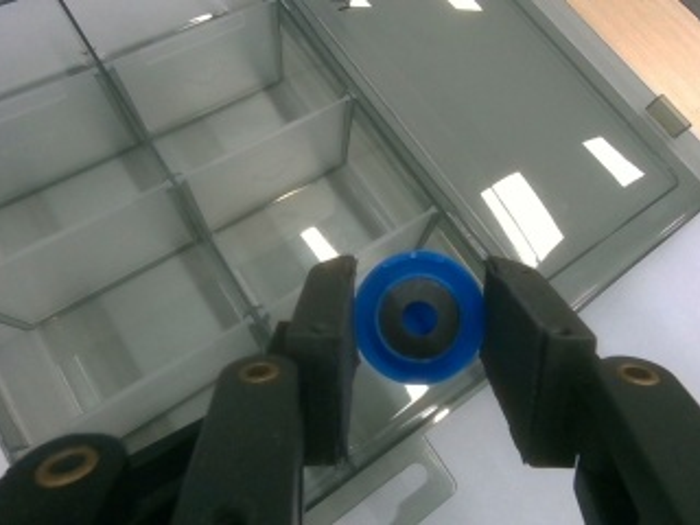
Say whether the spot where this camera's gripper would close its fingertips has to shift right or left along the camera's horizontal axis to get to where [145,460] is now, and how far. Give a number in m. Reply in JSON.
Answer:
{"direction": "left", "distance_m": 0.042}

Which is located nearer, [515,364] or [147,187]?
[515,364]

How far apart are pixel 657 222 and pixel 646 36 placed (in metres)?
0.138

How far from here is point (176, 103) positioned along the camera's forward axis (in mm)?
183

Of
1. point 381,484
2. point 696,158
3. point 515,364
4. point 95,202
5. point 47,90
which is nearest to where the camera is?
point 515,364

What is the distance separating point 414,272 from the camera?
0.085 metres

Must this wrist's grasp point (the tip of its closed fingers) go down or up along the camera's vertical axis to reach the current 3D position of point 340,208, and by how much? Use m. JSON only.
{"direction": "up", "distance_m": 0.028}

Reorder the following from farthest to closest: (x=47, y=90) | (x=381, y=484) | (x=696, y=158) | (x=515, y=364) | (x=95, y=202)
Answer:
(x=696, y=158), (x=95, y=202), (x=47, y=90), (x=381, y=484), (x=515, y=364)

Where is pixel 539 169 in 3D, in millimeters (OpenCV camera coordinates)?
(81, -40, 200)

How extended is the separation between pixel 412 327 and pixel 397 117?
0.139 meters

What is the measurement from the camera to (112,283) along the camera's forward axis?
0.556 feet

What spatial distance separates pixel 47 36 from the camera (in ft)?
0.601

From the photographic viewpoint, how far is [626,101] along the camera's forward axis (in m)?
0.213

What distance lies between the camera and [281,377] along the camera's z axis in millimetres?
67

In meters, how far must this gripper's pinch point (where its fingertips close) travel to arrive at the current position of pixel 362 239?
0.075

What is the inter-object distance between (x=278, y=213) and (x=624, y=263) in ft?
0.450

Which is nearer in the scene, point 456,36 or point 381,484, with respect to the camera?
point 381,484

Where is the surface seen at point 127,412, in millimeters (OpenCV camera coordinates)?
(-61, 41, 134)

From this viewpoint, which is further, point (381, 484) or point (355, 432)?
point (355, 432)

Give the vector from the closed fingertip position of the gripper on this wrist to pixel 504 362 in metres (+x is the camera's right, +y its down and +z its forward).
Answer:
(0.012, 0.011, -0.030)

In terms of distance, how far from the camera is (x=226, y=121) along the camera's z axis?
0.198 meters

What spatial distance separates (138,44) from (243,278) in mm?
117

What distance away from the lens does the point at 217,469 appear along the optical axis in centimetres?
5.1

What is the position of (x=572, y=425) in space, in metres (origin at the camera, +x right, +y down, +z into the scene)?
(0.034, 0.025, 0.071)

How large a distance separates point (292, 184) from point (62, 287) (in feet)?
0.273

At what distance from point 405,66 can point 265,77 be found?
6.3 cm

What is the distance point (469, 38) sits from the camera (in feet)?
0.728
